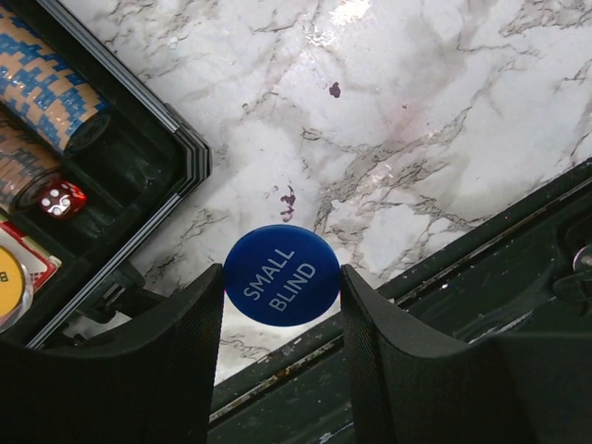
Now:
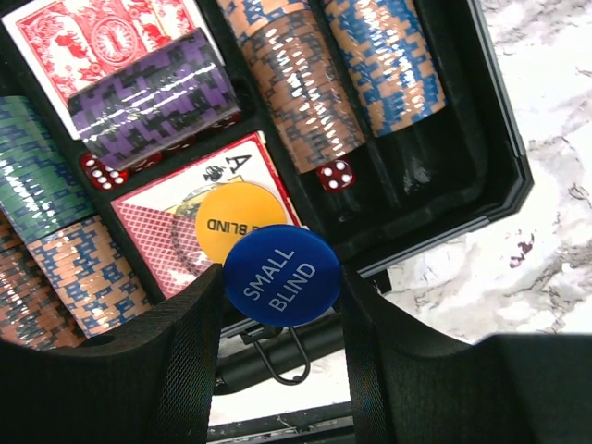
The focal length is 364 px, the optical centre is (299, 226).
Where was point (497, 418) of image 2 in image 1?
on the gripper
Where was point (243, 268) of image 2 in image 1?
moved
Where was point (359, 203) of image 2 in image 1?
[108, 216]
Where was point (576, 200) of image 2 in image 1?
[312, 141]
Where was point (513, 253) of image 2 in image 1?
[281, 209]
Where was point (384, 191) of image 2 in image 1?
[106, 201]
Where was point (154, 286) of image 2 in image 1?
out of view
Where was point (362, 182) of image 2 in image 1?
[95, 199]
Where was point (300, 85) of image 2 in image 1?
out of view
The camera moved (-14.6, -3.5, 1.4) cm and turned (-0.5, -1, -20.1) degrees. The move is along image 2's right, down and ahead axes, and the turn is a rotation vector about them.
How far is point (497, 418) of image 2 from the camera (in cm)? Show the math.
Same point in image 1: it moves with the camera, so can't triangulate
Estimated depth ≈ 3.6 cm
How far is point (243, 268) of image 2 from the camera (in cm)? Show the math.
Same point in image 1: it moved, so can't triangulate
Estimated depth ≈ 14.4 cm
